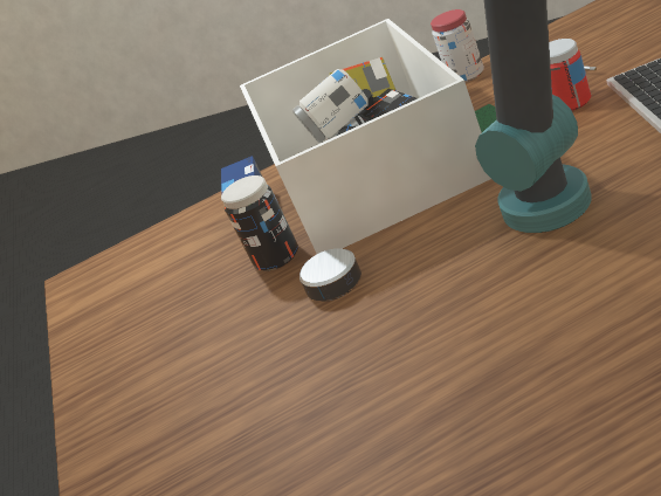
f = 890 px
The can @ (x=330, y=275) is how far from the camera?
1.24 m

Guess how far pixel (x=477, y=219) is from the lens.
1.28 m

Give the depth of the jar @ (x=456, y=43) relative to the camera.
1.64 m

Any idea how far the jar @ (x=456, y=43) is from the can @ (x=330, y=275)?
0.62 m

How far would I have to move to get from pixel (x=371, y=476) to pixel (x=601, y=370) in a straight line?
0.27 m

